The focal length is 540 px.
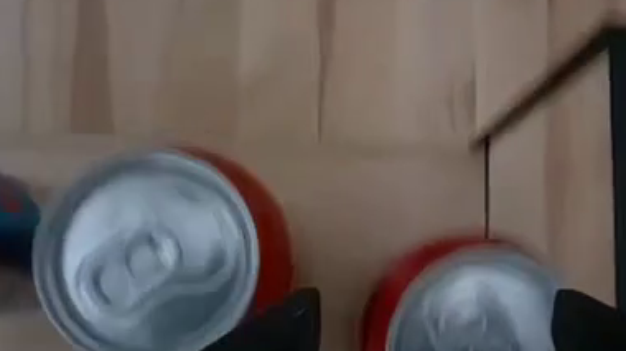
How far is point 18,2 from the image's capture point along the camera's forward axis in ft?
1.108

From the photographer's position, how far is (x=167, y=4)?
333mm

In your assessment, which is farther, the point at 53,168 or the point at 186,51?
the point at 186,51

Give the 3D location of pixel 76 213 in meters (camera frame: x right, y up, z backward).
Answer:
(-0.058, -0.010, -0.143)

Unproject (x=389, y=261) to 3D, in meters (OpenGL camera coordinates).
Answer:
(0.038, -0.042, -0.256)

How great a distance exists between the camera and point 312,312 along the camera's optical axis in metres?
0.095

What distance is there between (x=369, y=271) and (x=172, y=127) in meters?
0.142

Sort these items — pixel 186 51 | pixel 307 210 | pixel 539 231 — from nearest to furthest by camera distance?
pixel 307 210
pixel 539 231
pixel 186 51

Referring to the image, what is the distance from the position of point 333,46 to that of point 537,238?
0.163 meters

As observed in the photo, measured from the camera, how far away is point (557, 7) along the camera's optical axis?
12.57 inches

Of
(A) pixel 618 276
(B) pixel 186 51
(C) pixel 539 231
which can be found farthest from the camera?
(B) pixel 186 51

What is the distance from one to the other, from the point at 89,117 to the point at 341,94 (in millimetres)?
141

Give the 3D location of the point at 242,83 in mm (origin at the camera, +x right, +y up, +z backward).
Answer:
(-38, 52, -321)

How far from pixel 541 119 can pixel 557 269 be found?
9.0 centimetres

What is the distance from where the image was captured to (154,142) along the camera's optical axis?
277 mm

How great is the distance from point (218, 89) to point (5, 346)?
0.166 meters

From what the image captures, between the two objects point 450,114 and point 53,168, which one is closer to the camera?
point 53,168

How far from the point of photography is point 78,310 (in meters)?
0.138

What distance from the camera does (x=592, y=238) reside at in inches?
11.44

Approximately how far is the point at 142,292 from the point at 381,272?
14.1 centimetres

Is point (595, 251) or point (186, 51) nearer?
point (595, 251)

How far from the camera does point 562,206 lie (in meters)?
0.295

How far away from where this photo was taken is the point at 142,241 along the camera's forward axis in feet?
0.456
